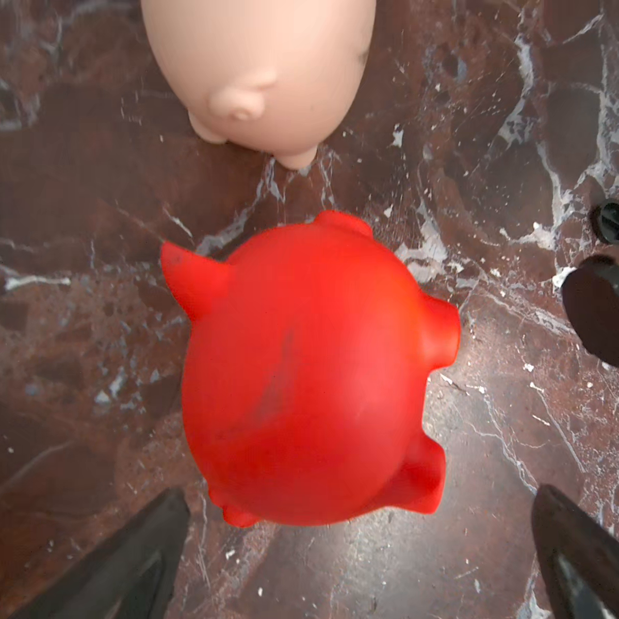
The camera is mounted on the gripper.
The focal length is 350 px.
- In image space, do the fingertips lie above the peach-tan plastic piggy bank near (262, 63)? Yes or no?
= No.
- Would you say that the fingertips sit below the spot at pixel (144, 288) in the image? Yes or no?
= Yes.
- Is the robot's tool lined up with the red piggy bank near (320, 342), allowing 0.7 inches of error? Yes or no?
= No.
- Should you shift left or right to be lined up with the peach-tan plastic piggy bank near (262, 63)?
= left
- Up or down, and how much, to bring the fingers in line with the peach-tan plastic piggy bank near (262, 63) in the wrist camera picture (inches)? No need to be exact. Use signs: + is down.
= -4
